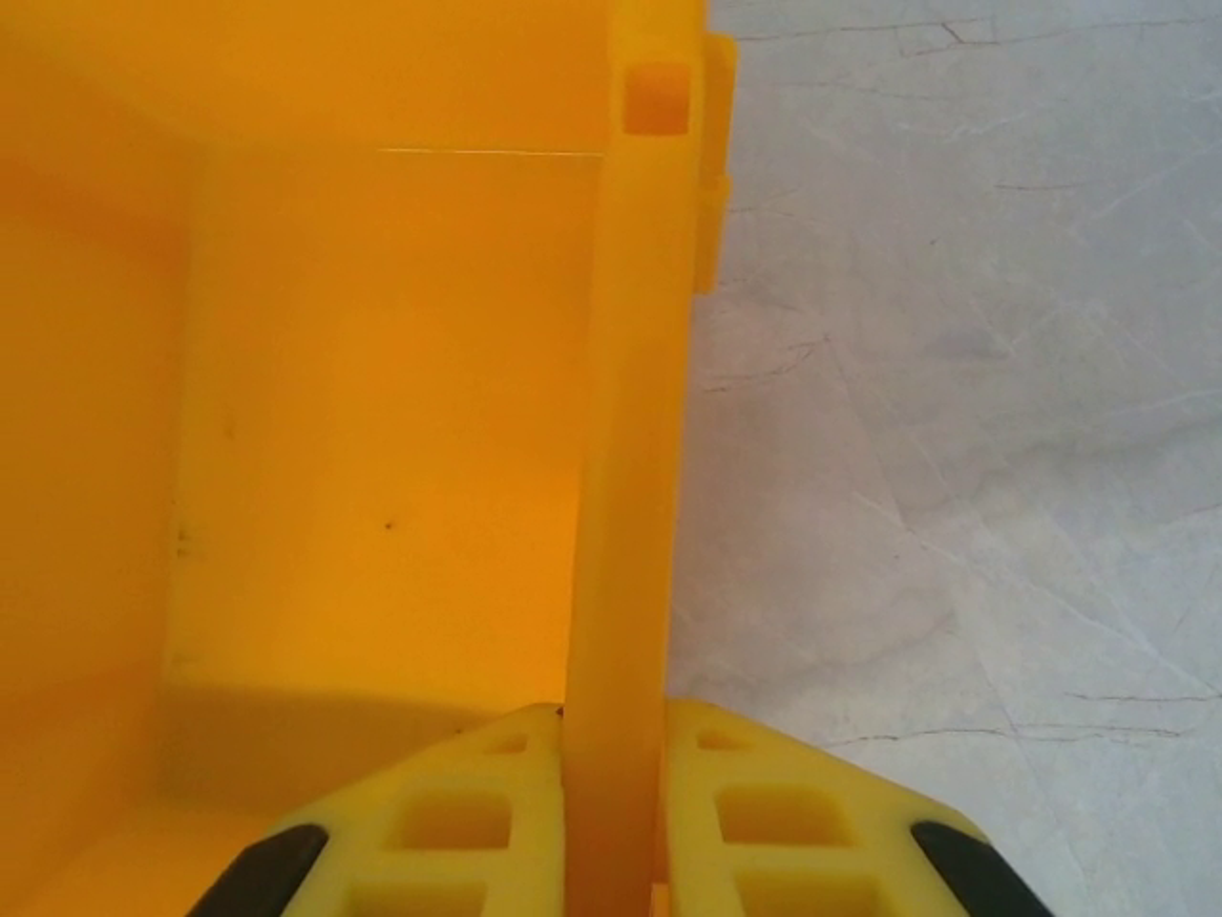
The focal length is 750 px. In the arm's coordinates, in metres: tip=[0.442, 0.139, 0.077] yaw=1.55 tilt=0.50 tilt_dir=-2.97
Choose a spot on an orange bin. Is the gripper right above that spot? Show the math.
Orange bin: pixel (354, 268)
Spot straight below the gripper: (614, 744)
Error right in the picture ≈ -0.060 m
Error up in the picture ≈ 0.078 m
Picture right, in the arm's axes = (cos(yaw), sin(yaw)) = (cos(1.55), sin(1.55)) = (0.021, 1.000)
Picture up, in the arm's axes = (-sin(yaw), cos(yaw)) = (-1.000, 0.021)
Move = error right · picture right + error up · picture up = -0.060 · (0.021, 1.000) + 0.078 · (-1.000, 0.021) = (-0.079, -0.058) m
Target = tip + move = (0.442, 0.139) + (-0.079, -0.058) = (0.363, 0.081) m
Length of the move = √((-0.079)² + (-0.058)²) = 0.098 m
Lined up (within 0.02 m)? 0.098 ≥ 0.02, so no
